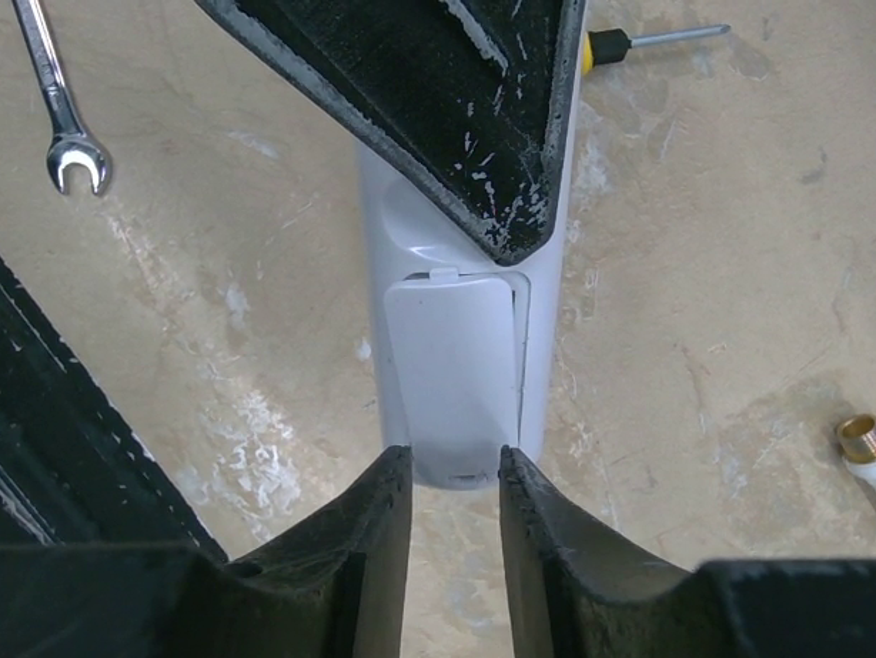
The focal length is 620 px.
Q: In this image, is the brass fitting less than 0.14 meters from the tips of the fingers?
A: no
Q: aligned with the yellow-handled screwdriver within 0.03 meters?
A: no
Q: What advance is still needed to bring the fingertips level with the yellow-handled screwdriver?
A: 0.191 meters
